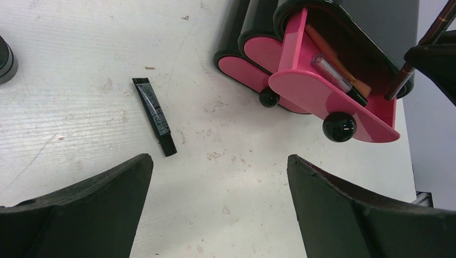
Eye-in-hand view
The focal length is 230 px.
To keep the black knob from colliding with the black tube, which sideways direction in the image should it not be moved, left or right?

Left.

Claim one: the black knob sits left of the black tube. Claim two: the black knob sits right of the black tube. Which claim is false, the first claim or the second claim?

The first claim.

